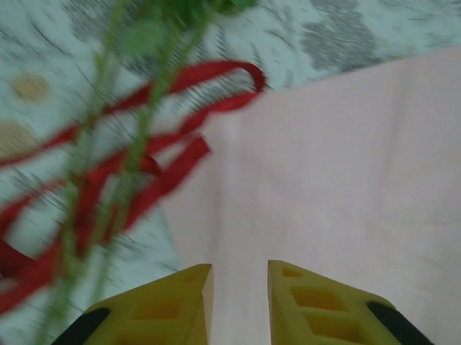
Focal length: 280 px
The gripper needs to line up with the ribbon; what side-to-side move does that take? left: 0.140 m
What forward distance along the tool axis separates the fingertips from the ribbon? 0.072 m
